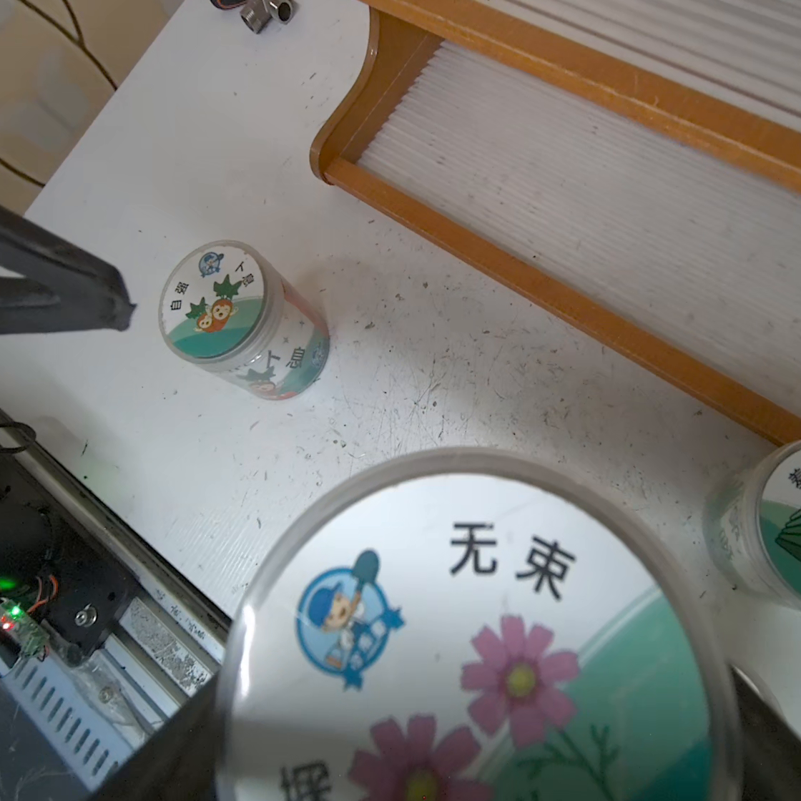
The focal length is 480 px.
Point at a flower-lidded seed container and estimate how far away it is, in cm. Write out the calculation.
Location: (475, 692)
Endpoints: (227, 654), (718, 654)
Span in the image = 718 - 227 = 491 px
Physical span: about 7.7 cm
Depth = focal length * physical span / span in the image = 480 * 7.7 / 491 = 7.5 cm
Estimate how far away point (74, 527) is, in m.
0.39
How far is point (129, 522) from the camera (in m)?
0.39
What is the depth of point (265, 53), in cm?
48.1
